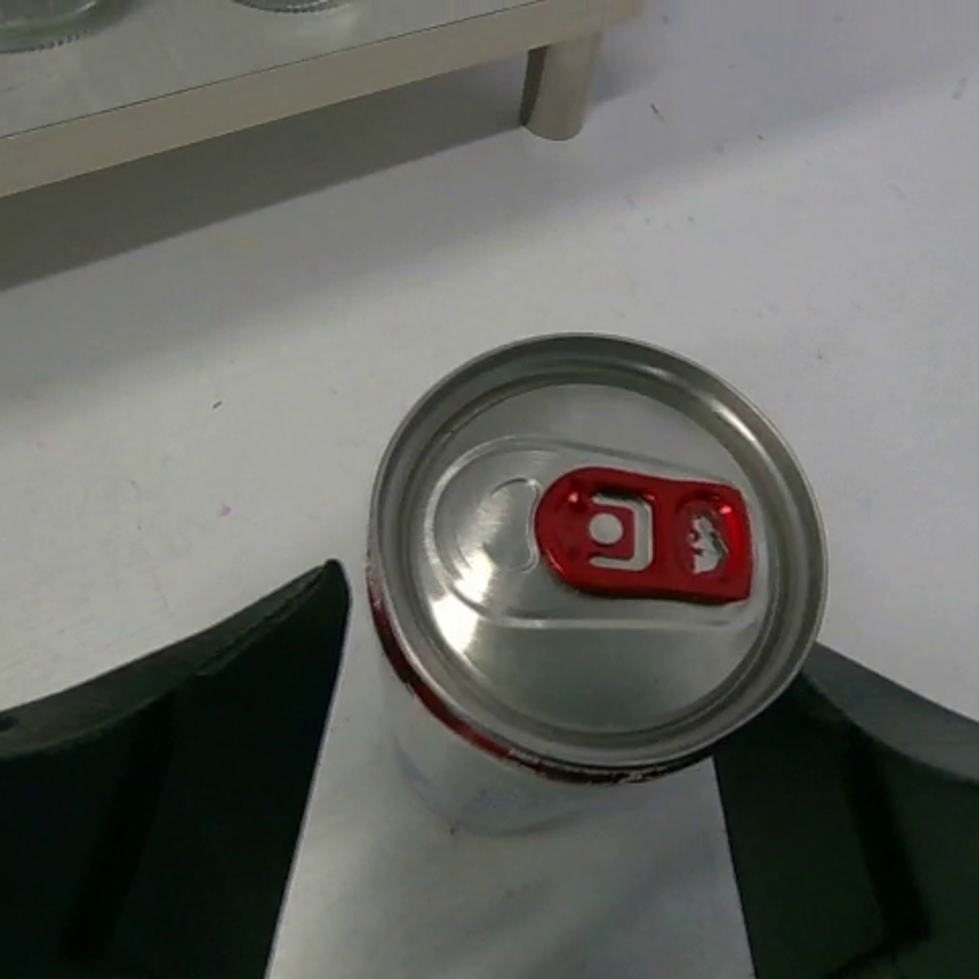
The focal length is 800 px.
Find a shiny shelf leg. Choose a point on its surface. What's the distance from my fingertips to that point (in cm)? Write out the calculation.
Where the fingertips would meet: pixel (518, 589), depth ≈ 14.9 cm
Shiny shelf leg: pixel (559, 76), depth ≈ 28.0 cm
Forward = object depth - fingertip depth = 28.0 - 14.9 = 13.1 cm
Right of the fingertips ≈ 0.9 cm
Down from the fingertips ≈ -16.5 cm
Total distance = √(forward² + right² + down²) = √(13.1² + 0.9² + (-16.5)²) = 21.1 cm
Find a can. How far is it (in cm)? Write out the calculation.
Location: (596, 549)
Edge pixels: (494, 351), (664, 773)
Span in the image = √((664 - 494)² + (773 - 351)²) = 455 px
Real span ≈ 5.2 cm
Depth = focal length · real span / span in the image = 800 · 5.2 / 455 = 9.1 cm
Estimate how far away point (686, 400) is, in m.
0.098
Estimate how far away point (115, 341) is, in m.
0.237
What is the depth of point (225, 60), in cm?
20.3
